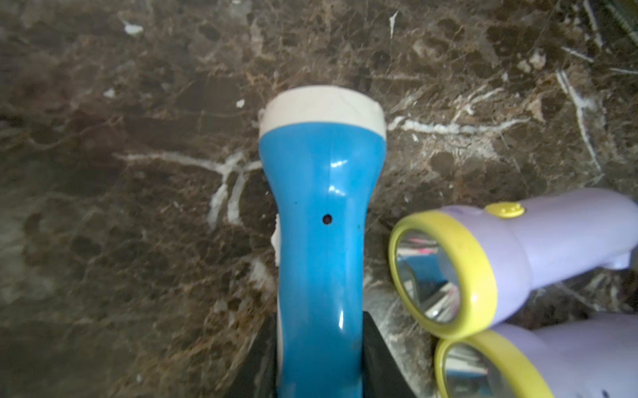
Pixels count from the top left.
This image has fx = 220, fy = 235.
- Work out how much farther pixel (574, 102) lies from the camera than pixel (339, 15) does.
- Looks like 1.2 in.
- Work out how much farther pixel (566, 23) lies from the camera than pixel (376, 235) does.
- Looks like 2.0 in.
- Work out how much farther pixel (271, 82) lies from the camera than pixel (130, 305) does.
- Looks like 0.9 in.
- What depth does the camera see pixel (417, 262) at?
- Estimated at 3.8 in.
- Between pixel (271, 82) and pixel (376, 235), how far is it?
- About 3.6 in.
